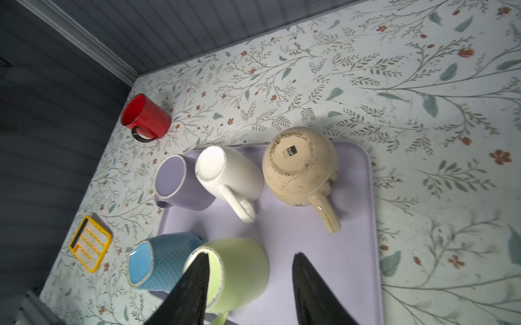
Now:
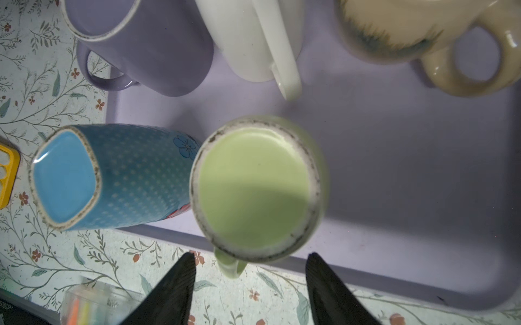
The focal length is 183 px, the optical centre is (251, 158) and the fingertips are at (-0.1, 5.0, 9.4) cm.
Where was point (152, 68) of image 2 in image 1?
[185, 202]
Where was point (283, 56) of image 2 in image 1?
[237, 208]
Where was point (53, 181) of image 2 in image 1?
[135, 264]
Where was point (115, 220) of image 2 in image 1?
[154, 285]
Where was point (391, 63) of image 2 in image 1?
[298, 206]
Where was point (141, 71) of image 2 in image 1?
[180, 204]
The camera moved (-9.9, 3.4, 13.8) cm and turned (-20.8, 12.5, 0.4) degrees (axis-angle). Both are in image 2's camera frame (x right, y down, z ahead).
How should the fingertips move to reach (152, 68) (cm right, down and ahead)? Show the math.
Same point in image 1: (185, 202)
Lens distortion: small, but non-square pixels can throw off triangulation
Depth by eye ≈ 15.3 cm
Right of the camera ≈ -8.3 cm
Down from the camera ≈ -7.1 cm
From the fingertips = (right, down, depth) - fingertips = (-8.3, -7.1, 15.3) - (-0.1, 5.0, 9.4) = (-8.2, -12.1, 5.9) cm
Is that point where the fingertips would close? no
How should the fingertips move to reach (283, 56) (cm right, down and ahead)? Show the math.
Same point in image 1: (237, 208)
Lens distortion: small
Corrected for the turn = (237, 208) rotated by (20.8, -12.5, -0.4) degrees = (196, 141)
Parallax in x = 196 - 283 = -87 px
Pixels from centre = 196 - 251 = -55 px
Depth = (focal length × move right - pixels from centre × move ahead) / parallax = (183 × (-9.9) - (-55) × 13.8) / (-87) = (-1811.7 - (-759)) / (-87) = -1052.7 / (-87) = 12.1 cm
Right of the camera ≈ 2.1 cm
Down from the camera ≈ -6.4 cm
From the fingertips = (right, down, depth) - fingertips = (2.1, -6.4, 12.1) - (-0.1, 5.0, 9.4) = (2.2, -11.4, 2.7) cm
Is that point where the fingertips would close? no
